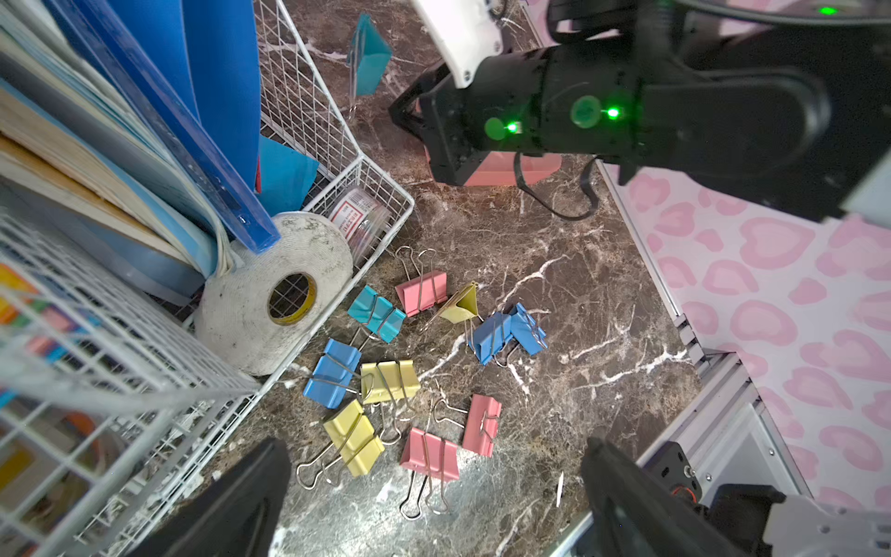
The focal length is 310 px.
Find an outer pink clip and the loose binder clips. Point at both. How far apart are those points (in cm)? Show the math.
Outer pink clip: pixel (430, 455), depth ≈ 29.2 cm
Loose binder clips: pixel (391, 381), depth ≈ 29.6 cm
Gap in the image plane ≈ 7.4 cm
Depth gap = 29.6 − 29.2 = 0.4 cm
Total distance = √(gap in the image plane² + depth gap²) = √(7.4² + 0.4²) = 7.4 cm
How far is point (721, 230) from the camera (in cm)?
48.0
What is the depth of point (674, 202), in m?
0.518
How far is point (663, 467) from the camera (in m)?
0.390
